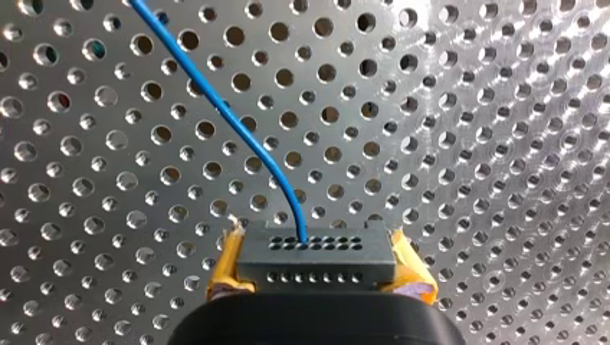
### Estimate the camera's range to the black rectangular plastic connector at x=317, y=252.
about 0.115 meters

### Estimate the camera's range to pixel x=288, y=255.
about 0.115 meters

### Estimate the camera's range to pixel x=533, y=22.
about 0.211 meters

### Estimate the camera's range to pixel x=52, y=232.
about 0.214 meters

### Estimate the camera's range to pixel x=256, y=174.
about 0.216 meters

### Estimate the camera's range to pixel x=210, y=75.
about 0.198 meters

